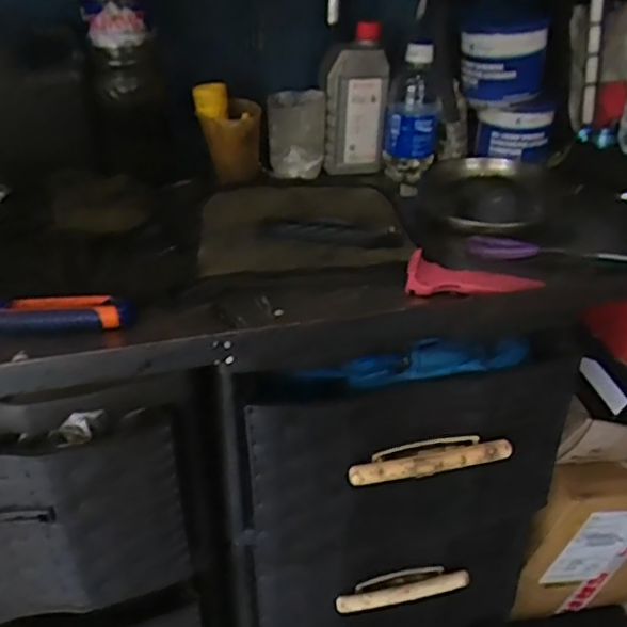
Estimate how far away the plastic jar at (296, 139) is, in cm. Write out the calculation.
Edge pixels: (293, 90), (293, 179)
Physical size ≈ 10.9 cm
Size in the image = 179 − 90 = 89 px
Focal length ≈ 650 px
Distance = focal length × physical size / size in the image = 650 × 10.9 / 89 = 79.6 cm
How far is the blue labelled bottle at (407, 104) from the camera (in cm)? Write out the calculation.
Edge pixels: (422, 40), (404, 184)
Physical size ≈ 17.8 cm
Size in the image = √((422 − 404)² + (184 − 40)²) = 145 px
Distance = focal length × physical size / size in the image = 650 × 17.8 / 145 = 79.8 cm
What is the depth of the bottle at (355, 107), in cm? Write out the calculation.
Edge pixels: (359, 20), (367, 173)
Physical size ≈ 18.9 cm
Size in the image = √((367 − 359)² + (173 − 20)²) = 153 px
Distance = focal length × physical size / size in the image = 650 × 18.9 / 153 = 80.3 cm
